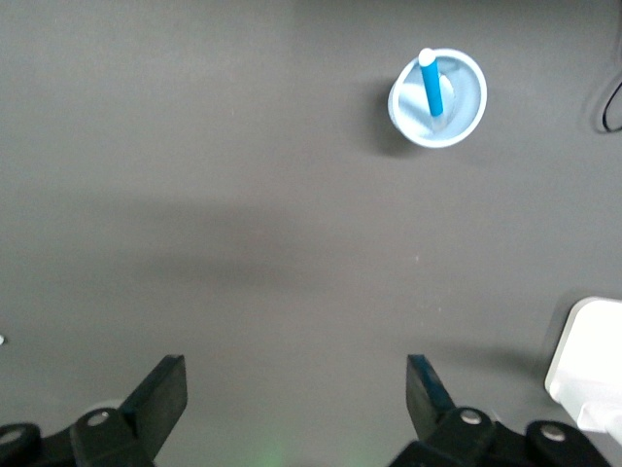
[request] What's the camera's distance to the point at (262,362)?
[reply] The point at (262,362) sits about 58.2cm away.
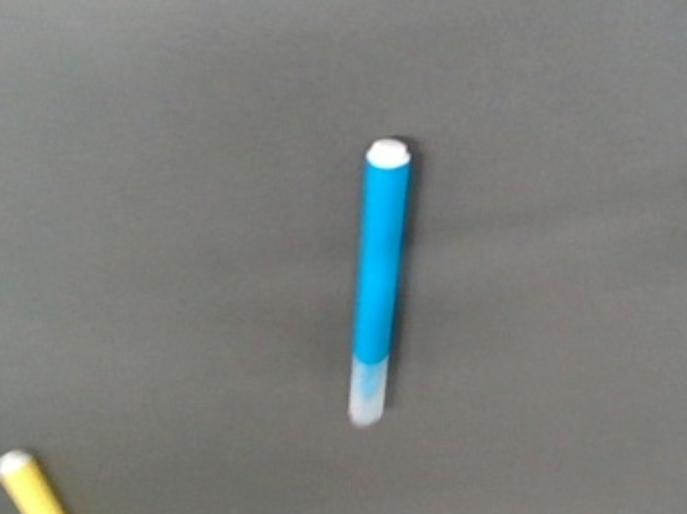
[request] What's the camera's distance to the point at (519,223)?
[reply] The point at (519,223) sits about 28.6cm away.
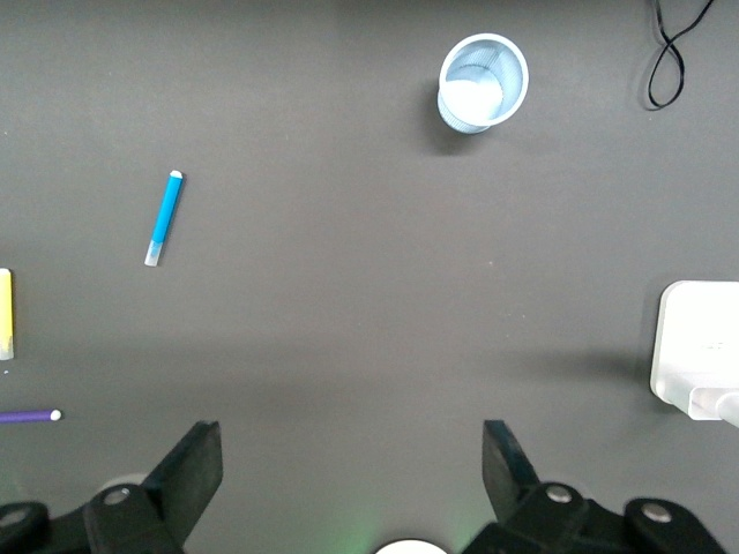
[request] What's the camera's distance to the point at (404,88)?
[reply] The point at (404,88) sits about 55.5cm away.
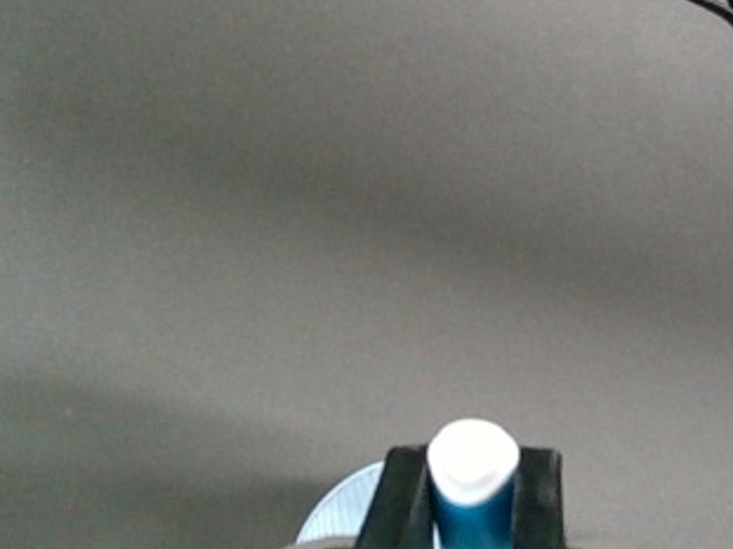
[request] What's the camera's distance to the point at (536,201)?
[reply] The point at (536,201) sits about 33.6cm away.
